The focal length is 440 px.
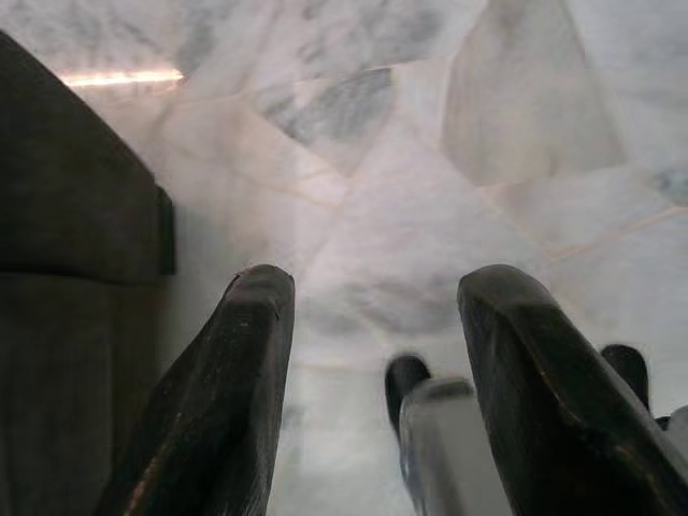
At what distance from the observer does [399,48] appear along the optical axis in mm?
707

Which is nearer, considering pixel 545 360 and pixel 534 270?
pixel 545 360

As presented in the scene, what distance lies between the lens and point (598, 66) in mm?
673

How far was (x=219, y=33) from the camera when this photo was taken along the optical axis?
74.7 centimetres

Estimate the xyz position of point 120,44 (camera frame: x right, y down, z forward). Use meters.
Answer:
(-0.405, -0.375, 0.771)

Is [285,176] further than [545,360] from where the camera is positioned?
Yes

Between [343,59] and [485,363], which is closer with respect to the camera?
[485,363]

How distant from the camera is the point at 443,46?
2.297ft

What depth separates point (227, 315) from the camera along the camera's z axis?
7.2 cm

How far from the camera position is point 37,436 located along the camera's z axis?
12.90 inches

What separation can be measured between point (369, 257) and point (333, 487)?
0.34 m

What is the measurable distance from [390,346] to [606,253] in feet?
1.12

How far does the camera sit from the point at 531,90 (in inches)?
26.65

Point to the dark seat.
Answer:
(65,270)

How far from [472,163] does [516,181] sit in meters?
0.07

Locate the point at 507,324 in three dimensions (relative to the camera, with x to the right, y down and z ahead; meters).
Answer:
(0.026, 0.011, 0.072)

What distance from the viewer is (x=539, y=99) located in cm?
67.4

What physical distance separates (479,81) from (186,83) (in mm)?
488
